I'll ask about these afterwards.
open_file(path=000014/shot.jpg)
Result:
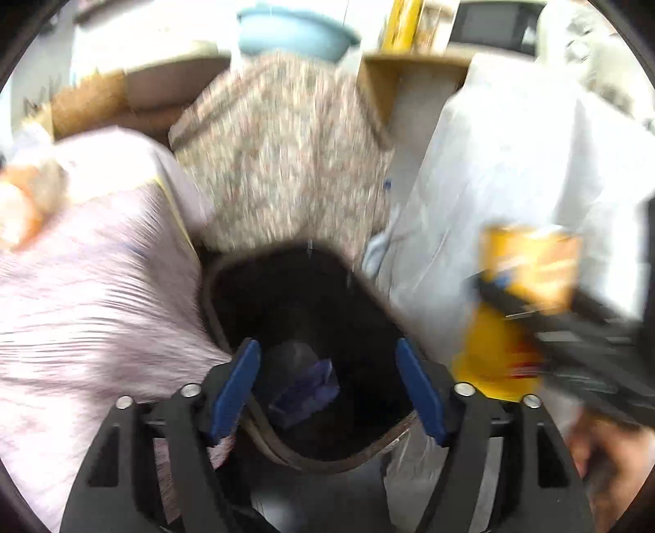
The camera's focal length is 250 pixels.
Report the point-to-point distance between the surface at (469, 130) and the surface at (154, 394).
18.1 inches

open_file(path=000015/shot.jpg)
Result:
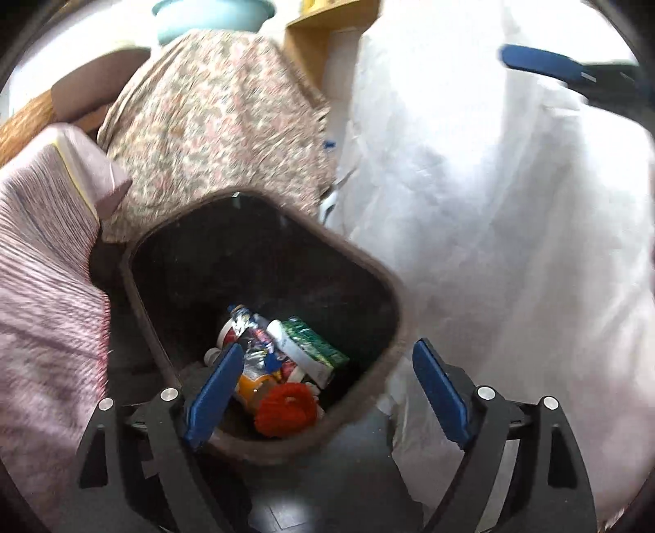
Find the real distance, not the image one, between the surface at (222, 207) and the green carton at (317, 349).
10.2 inches

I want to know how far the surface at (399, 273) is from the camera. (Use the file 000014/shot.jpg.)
20.3 inches

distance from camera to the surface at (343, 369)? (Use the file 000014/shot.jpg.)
17.6 inches

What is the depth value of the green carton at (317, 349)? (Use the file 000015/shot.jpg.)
15.3 inches

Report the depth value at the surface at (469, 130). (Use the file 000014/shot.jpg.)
11.8 inches

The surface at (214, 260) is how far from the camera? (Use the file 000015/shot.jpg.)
14.2 inches

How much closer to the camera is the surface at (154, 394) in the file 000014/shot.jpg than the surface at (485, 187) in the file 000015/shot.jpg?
6.0 inches

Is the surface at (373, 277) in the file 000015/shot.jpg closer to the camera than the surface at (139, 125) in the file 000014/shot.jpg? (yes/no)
Yes

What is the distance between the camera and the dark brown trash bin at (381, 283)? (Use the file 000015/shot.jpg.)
10.0 inches

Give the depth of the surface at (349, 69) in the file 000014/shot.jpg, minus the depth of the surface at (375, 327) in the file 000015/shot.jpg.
17.5 inches

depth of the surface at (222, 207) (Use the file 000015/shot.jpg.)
12.7 inches

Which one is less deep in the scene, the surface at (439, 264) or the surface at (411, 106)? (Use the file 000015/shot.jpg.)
The surface at (411, 106)

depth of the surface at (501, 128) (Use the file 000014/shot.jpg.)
9.7 inches

